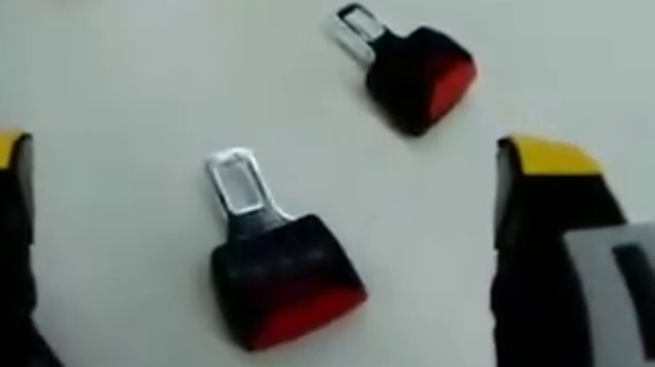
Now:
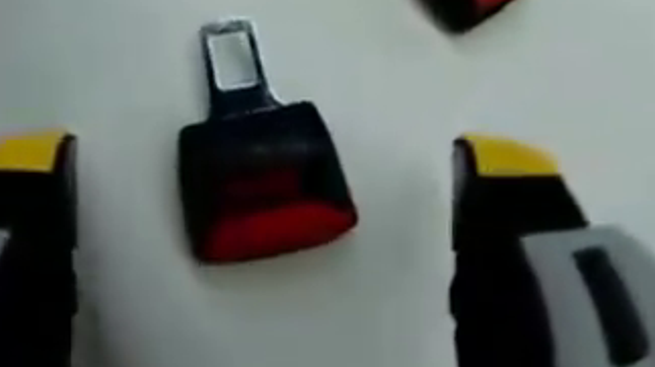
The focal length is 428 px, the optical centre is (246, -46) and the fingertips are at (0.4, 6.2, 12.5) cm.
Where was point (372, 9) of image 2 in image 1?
[340, 125]
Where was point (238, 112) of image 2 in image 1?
[253, 231]
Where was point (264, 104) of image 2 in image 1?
[274, 221]
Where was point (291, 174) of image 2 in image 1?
[315, 274]
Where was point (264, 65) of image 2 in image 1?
[266, 189]
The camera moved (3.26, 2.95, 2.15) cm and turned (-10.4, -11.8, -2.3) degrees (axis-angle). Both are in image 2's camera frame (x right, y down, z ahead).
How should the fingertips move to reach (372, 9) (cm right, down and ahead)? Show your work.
Match in image 1: (340, 125)
Lens distortion: too large to triangulate
Depth: about 17.7 cm
Right of the camera: about 5.4 cm
Down from the camera: about 2.4 cm
Offset = (right, down, depth) - fingertips = (5.4, 2.4, 17.7) - (0.4, 6.2, 12.5) = (5.0, -3.8, 5.2) cm
Between the fingers? no
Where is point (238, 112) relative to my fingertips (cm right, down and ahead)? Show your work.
Match in image 1: (253, 231)
Lens distortion: noticeable, but triangulation still works here
With the camera's turn undone = (253, 231) rotated by (10.4, 11.8, 2.3) degrees = (329, 137)
Parallax in x = 329 - 238 = 91 px
Pixels from centre = 329 - 246 = 83 px
Depth = (focal length * move right - pixels from centre * move ahead) / parallax = (428 * 3.26 - 83 * 2.15) / 91 = (1395.28 - 178.45) / 91 = 1216.83 / 91 = 13.4 cm
Right of the camera: about -0.3 cm
Down from the camera: about 5.2 cm
Offset = (right, down, depth) - fingertips = (-0.3, 5.2, 13.4) - (0.4, 6.2, 12.5) = (-0.7, -1.0, 0.9) cm
Between the fingers? maybe
